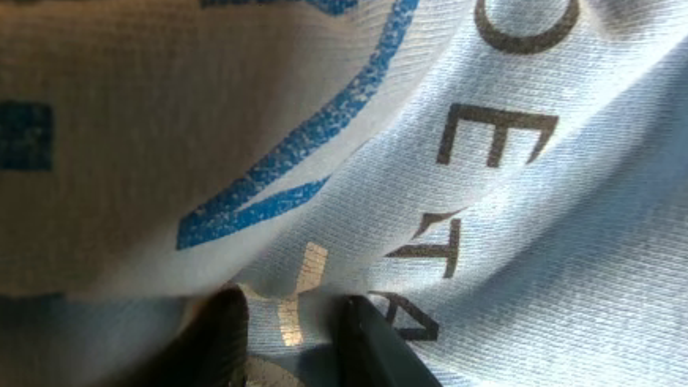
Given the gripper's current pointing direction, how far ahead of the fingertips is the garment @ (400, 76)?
Approximately 0.3 in.

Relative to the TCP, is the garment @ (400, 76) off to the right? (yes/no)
yes

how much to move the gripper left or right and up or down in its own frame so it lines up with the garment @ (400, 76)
0.7 in right, 1.8 in up.

